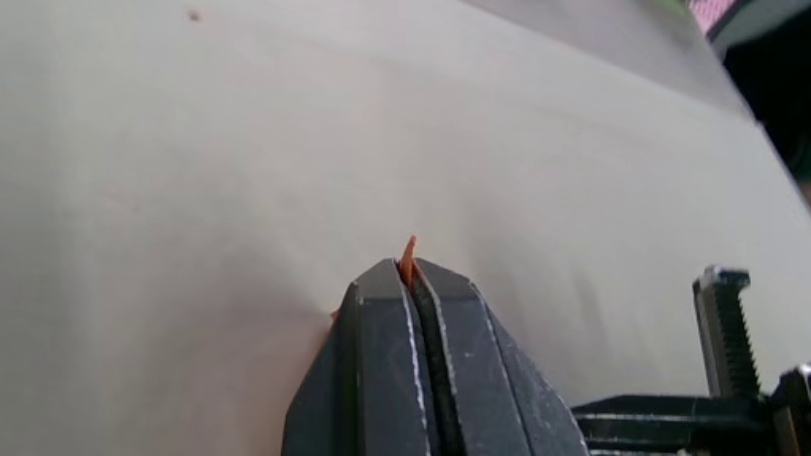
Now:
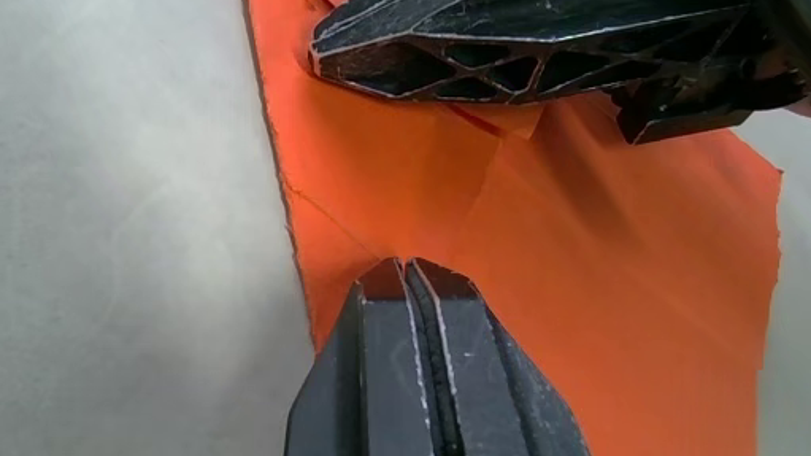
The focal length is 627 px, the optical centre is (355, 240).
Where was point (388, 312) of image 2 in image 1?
on the gripper
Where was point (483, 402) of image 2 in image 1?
on the gripper
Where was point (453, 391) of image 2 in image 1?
on the gripper
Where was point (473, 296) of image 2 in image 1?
on the gripper
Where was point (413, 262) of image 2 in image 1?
on the gripper
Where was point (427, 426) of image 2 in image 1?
on the gripper
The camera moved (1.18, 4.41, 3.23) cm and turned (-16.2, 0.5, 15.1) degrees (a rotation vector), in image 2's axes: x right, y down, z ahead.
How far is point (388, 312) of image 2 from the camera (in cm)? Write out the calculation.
In image 1: it moves with the camera, so can't triangulate
Depth by eye ~ 7.4 cm
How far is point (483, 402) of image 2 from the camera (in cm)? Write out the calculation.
In image 1: it moves with the camera, so can't triangulate
Depth by eye ~ 6.4 cm
